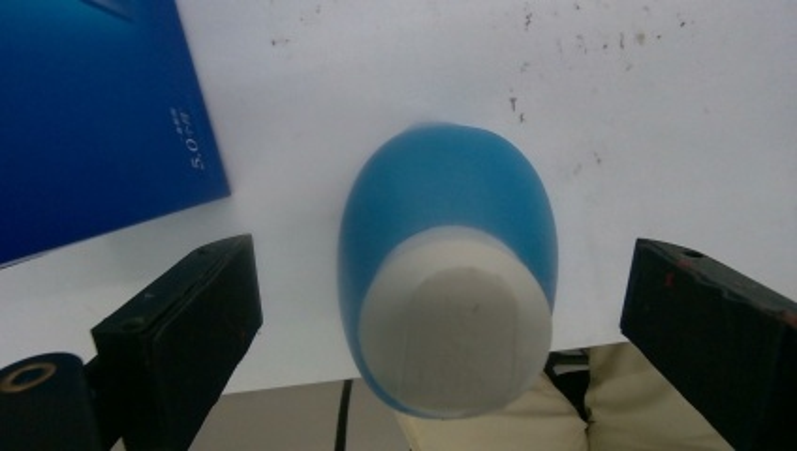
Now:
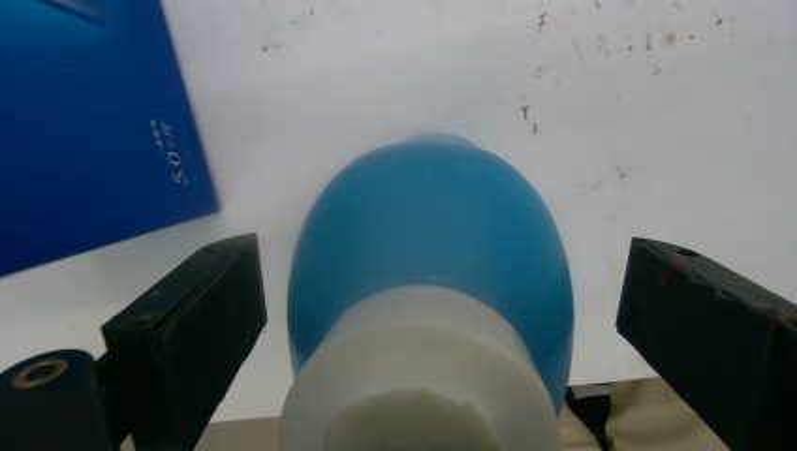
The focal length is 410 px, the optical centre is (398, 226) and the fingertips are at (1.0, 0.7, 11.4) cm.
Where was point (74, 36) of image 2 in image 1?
[109, 33]
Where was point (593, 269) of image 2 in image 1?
[573, 245]
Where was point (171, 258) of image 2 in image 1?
[184, 241]
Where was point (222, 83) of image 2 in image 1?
[233, 75]
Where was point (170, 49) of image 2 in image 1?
[183, 43]
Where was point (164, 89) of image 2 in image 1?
[180, 80]
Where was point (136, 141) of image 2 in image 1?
[155, 129]
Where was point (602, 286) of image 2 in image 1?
[580, 261]
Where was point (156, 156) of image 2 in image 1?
[176, 143]
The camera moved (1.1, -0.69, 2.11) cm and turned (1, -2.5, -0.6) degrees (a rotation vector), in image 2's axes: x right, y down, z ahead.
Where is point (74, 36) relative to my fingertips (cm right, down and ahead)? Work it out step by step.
In image 1: (109, 33)
Lens distortion: small
Without the rotation = (109, 33) rotated by (-1, 2.5, 0.6) degrees = (139, 44)
Shift in x = 139 - 74 = 65 px
Pixels from centre = 139 - 398 = -259 px
Depth = (focal length × move right - pixels from centre × move ahead) / shift = (410 × 1.1 - (-259) × 2.11) / 65 = (451 - (-546.49)) / 65 = 997.49 / 65 = 15.3 cm
Right of the camera ≈ -12.3 cm
Down from the camera ≈ -7.2 cm
From the fingertips = (right, down, depth) - fingertips = (-12.3, -7.2, 15.3) - (1.0, 0.7, 11.4) = (-13.3, -7.9, 3.9) cm
Between the fingers? no
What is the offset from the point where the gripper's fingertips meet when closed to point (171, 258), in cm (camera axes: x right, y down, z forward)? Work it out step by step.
In image 1: (184, 241)
Lens distortion: small
Without the rotation = (184, 241) rotated by (-1, 2.5, 0.6) degrees = (206, 246)
Shift in x = 206 - 171 = 35 px
Pixels from centre = 206 - 398 = -192 px
Depth = (focal length × move right - pixels from centre × move ahead) / shift = (410 × 1.1 - (-192) × 2.11) / 35 = (451 - (-405.12)) / 35 = 856.12 / 35 = 24.5 cm
Right of the camera = (x - centre x) × depth / focal length = (171 - 398) × 24.5 / 410 = -13.6 cm
Down from the camera = (y - centre y) × depth / focal length = (258 - 226) × 24.5 / 410 = 1.9 cm
From the fingertips = (right, down, depth) - fingertips = (-13.6, 1.9, 24.5) - (1.0, 0.7, 11.4) = (-14.6, 1.2, 13.1) cm
Between the fingers? no
